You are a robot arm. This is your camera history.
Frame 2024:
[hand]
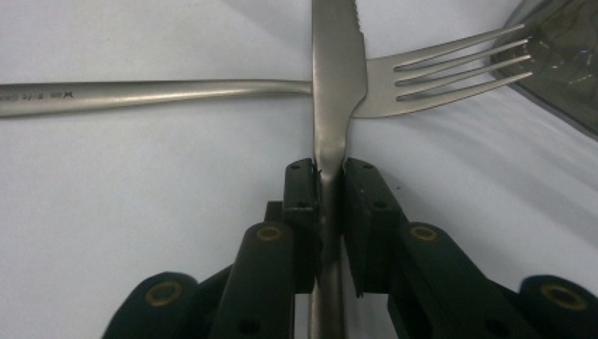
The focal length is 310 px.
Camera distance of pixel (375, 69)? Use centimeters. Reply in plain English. The camera is separated from pixel (375, 69) by 10.5 centimeters.
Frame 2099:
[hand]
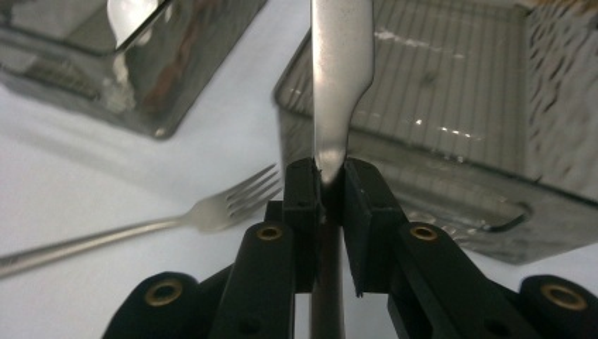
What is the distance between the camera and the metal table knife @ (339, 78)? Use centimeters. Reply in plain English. From the lens, the metal table knife @ (339, 78) is about 9.4 centimeters away.
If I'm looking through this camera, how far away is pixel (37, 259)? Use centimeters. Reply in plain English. Along the camera's viewing axis, pixel (37, 259) is 17.3 centimeters out.
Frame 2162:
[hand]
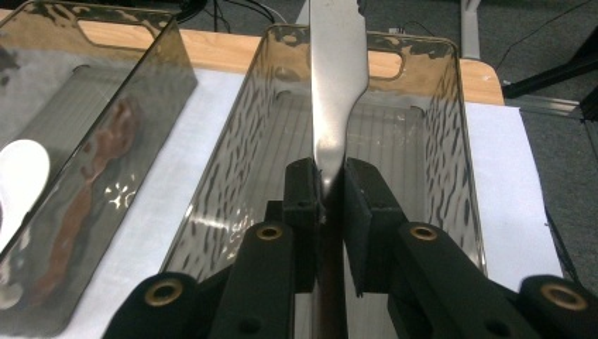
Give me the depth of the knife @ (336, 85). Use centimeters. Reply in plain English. The camera's distance to the knife @ (336, 85) comes out to 9.7 centimeters.
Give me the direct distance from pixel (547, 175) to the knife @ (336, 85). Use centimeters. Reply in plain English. The actual distance between pixel (547, 175) and the knife @ (336, 85) is close to 114.6 centimeters.
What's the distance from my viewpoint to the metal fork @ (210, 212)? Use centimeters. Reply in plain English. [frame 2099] Measured from the camera, the metal fork @ (210, 212) is 18.5 centimeters away.
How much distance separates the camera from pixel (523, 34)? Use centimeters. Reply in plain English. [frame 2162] Measured from the camera, pixel (523, 34) is 135.1 centimeters away.
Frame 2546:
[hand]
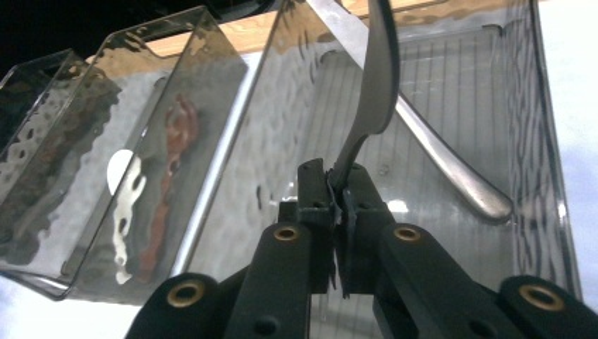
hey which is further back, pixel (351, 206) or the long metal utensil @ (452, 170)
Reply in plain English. Between pixel (351, 206) and the long metal utensil @ (452, 170), the one lying at greater depth is the long metal utensil @ (452, 170).
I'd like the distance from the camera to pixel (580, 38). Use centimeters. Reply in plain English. Relative to the camera, pixel (580, 38) sits at a depth of 20.3 centimeters.
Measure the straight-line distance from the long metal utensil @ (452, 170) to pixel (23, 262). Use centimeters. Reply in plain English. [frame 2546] Straight-line distance, the long metal utensil @ (452, 170) to pixel (23, 262): 37.6 centimeters.
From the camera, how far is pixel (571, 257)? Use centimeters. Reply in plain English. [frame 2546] The camera's distance to pixel (571, 257) comes out to 9.5 centimeters.
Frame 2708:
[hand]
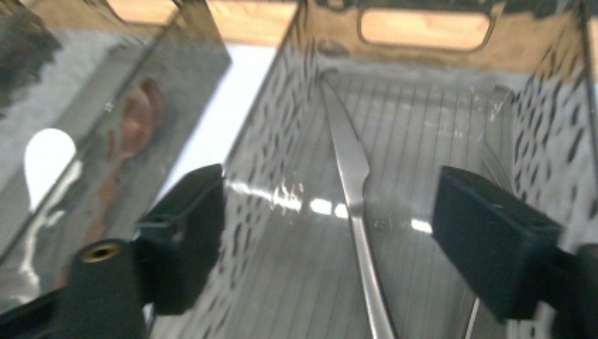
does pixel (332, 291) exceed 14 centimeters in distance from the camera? Yep
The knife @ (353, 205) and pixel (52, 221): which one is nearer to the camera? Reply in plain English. Of the knife @ (353, 205) and pixel (52, 221), the lower depth value goes to pixel (52, 221).
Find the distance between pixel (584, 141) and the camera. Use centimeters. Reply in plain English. Seen from the camera, pixel (584, 141) lies at a depth of 13.0 centimeters.
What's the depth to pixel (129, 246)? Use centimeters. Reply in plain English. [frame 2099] Pixel (129, 246) is at a depth of 17.8 centimeters.
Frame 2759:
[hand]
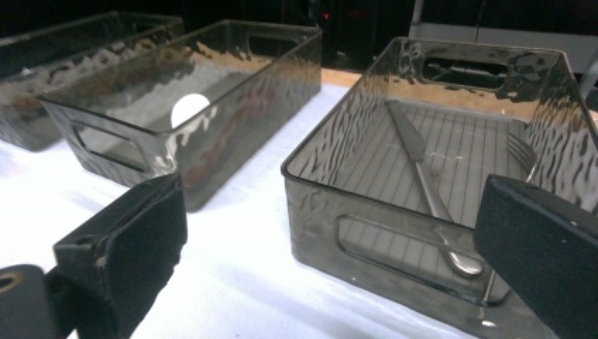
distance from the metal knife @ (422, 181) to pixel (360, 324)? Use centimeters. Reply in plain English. The distance from the metal knife @ (422, 181) to pixel (360, 324) is 13.6 centimeters.
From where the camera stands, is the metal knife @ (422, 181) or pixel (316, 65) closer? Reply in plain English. Of the metal knife @ (422, 181) and pixel (316, 65), the lower depth value goes to the metal knife @ (422, 181).
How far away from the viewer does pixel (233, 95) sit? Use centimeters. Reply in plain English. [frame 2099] Relative to the camera, pixel (233, 95) sits at a depth of 23.7 centimeters.
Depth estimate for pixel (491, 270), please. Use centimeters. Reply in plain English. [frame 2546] Looking through the camera, pixel (491, 270) is about 16.4 centimeters away.
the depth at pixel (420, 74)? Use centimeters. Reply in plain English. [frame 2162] Along the camera's viewing axis, pixel (420, 74) is 27.0 centimeters out.
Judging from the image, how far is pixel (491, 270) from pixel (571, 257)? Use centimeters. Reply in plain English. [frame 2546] Between pixel (491, 270) and pixel (571, 257), the distance is 7.6 centimeters.
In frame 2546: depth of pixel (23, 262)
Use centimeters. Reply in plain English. From the lens, pixel (23, 262) is about 28.6 centimeters away.
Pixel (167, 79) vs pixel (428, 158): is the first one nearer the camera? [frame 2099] Nope
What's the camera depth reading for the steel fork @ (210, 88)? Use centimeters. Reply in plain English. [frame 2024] The depth of the steel fork @ (210, 88) is 11.4 centimeters.
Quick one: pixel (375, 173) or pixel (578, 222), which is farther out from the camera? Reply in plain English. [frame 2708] Between pixel (578, 222) and pixel (375, 173), the greater distance from the camera belongs to pixel (375, 173).
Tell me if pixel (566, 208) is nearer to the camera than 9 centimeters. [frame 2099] Nope
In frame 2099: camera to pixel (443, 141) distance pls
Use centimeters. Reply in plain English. Looking through the camera, pixel (443, 141) is about 21.2 centimeters away.
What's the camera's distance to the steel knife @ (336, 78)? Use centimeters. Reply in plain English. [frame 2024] Measured from the camera, the steel knife @ (336, 78) is 9.6 centimeters away.
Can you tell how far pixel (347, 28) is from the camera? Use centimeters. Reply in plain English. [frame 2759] The camera is separated from pixel (347, 28) by 171.2 centimeters.
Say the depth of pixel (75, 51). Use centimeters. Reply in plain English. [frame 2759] The camera sees pixel (75, 51) at a depth of 46.9 centimeters.
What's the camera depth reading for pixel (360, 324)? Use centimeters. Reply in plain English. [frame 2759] The camera sees pixel (360, 324) at a depth of 17.3 centimeters.
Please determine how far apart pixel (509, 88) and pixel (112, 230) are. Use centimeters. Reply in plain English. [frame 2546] Measured point to point, pixel (509, 88) and pixel (112, 230) are 27.6 centimeters apart.
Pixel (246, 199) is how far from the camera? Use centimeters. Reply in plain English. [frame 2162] The camera is separated from pixel (246, 199) by 25.2 centimeters.
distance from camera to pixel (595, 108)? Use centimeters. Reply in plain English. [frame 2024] Seen from the camera, pixel (595, 108) lies at a depth of 10.3 centimeters.
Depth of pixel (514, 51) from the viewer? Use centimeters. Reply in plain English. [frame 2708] The range from the camera to pixel (514, 51) is 20.0 centimeters.
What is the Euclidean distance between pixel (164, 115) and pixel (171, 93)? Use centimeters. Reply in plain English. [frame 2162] The straight-line distance between pixel (164, 115) and pixel (171, 93) is 2.2 centimeters.
